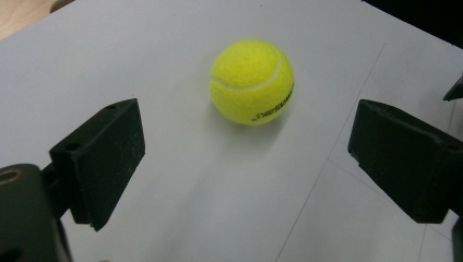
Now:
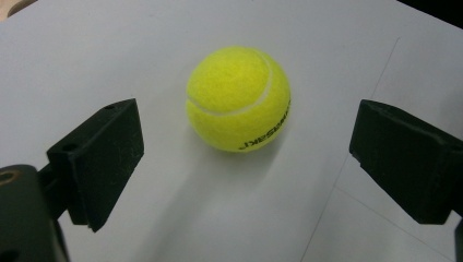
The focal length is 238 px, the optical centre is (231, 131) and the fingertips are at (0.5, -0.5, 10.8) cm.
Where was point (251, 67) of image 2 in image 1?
[265, 53]
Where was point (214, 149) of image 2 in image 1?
[230, 122]
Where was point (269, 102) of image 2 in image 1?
[278, 81]
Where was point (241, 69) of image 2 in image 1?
[257, 55]
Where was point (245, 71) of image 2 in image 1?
[260, 56]
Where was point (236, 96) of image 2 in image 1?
[253, 75]
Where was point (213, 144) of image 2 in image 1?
[231, 116]
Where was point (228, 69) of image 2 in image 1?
[247, 54]
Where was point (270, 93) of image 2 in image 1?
[279, 74]
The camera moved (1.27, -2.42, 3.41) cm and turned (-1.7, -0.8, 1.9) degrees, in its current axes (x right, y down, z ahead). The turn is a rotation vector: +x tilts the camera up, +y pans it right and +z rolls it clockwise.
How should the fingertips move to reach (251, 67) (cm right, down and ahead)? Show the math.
Match in image 1: (265, 53)
Lens distortion: small
With the camera's turn undone = (265, 53) rotated by (1.7, 0.8, -1.9) degrees = (266, 44)
Disparity in y = 44 - 67 = -23 px
Pixels from centre = 44 - 131 = -87 px
Depth = (focal length * move down - pixels from centre * move ahead) / disparity = (238 * (-2.42) - (-87) * 3.41) / (-23) = (-575.96 - (-296.67)) / (-23) = -279.29 / (-23) = 12.1 cm
Right of the camera = (x - centre x) * depth / focal length = (251 - 231) * 12.1 / 238 = 1.0 cm
Down from the camera = (y - centre y) * depth / focal length = (67 - 131) * 12.1 / 238 = -3.3 cm
Offset = (right, down, depth) - fingertips = (1.0, -3.3, 12.1) - (0.5, -0.5, 10.8) = (0.5, -2.8, 1.3) cm
Between the fingers? no
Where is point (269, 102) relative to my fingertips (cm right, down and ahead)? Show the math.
Match in image 1: (278, 81)
Lens distortion: small
With the camera's turn undone = (278, 81) rotated by (1.7, 0.8, -1.9) degrees = (280, 72)
Disparity in y = 72 - 102 = -30 px
Pixels from centre = 72 - 131 = -59 px
Depth = (focal length * move down - pixels from centre * move ahead) / disparity = (238 * (-2.42) - (-59) * 3.41) / (-30) = (-575.96 - (-201.19)) / (-30) = -374.77 / (-30) = 12.5 cm
Right of the camera = (x - centre x) * depth / focal length = (269 - 231) * 12.5 / 238 = 2.0 cm
Down from the camera = (y - centre y) * depth / focal length = (102 - 131) * 12.5 / 238 = -1.5 cm
Offset = (right, down, depth) - fingertips = (2.0, -1.5, 12.5) - (0.5, -0.5, 10.8) = (1.5, -1.0, 1.7) cm
Between the fingers? no
